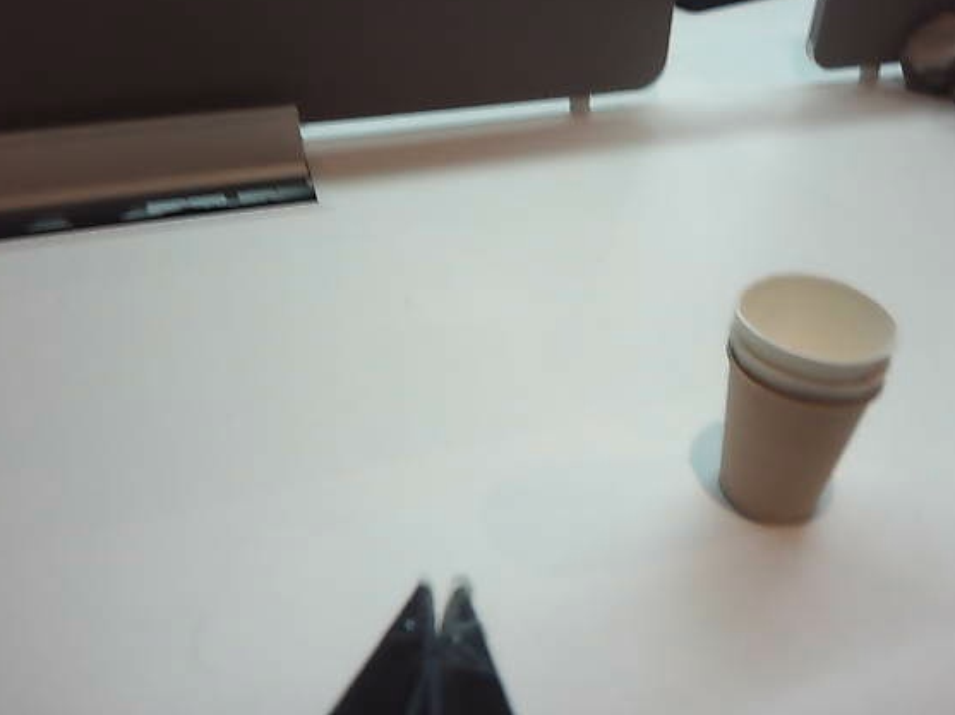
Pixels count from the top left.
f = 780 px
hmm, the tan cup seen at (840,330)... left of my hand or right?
Confirmed: right.

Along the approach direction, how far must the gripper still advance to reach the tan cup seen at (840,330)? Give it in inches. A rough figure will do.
Close to 10 inches.

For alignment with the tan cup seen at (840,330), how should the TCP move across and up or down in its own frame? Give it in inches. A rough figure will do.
Shift 7 inches right and 5 inches down.

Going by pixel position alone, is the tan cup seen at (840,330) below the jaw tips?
No.

